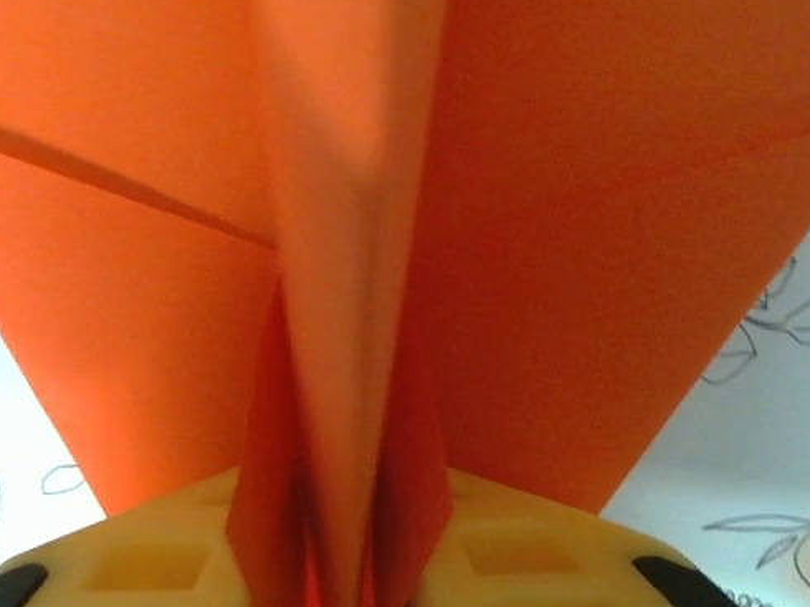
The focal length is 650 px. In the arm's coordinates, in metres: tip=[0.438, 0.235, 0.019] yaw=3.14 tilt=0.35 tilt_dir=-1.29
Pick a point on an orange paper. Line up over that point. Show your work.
Orange paper: pixel (347, 172)
Where the gripper would land: (337, 488)
Error right in the image ≈ 0.003 m
Error up in the image ≈ 0.046 m
Image right, in the arm's axes = (cos(yaw), sin(yaw)) = (cos(3.14), sin(3.14)) = (-1.000, 0.002)
Image up, in the arm's axes = (-sin(yaw), cos(yaw)) = (-0.002, -1.000)
Move = error right * image right + error up * image up = 0.003 * (-1.000, 0.002) + 0.046 * (-0.002, -1.000) = (-0.003, -0.046) m
New position = tip + move = (0.438, 0.235) + (-0.003, -0.046) = (0.435, 0.189) m
Distance to move = sqrt((-0.003)^2 + (-0.046)^2) = 0.046 m
Already lined up (within 0.02 m)? 0.046 >= 0.02, so no
